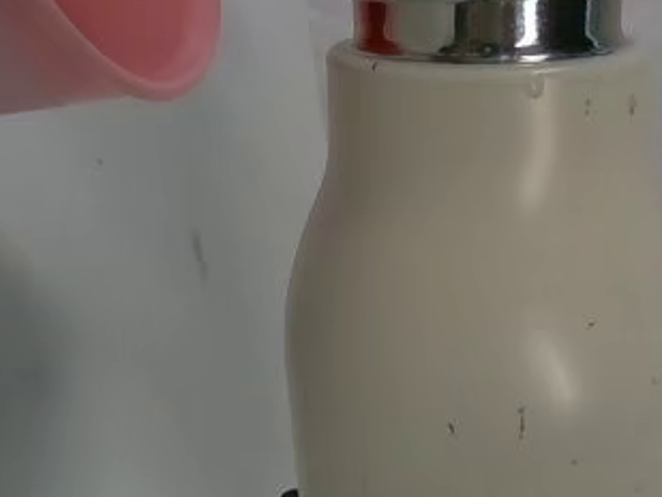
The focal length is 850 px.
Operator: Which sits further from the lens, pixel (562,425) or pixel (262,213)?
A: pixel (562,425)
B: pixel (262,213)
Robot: B: pixel (262,213)
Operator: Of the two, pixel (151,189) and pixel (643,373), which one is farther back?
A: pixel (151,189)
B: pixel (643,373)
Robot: A: pixel (151,189)
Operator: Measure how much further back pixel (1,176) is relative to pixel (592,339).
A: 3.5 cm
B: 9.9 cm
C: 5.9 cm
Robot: B: 9.9 cm
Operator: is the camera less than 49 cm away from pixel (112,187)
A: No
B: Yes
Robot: B: Yes
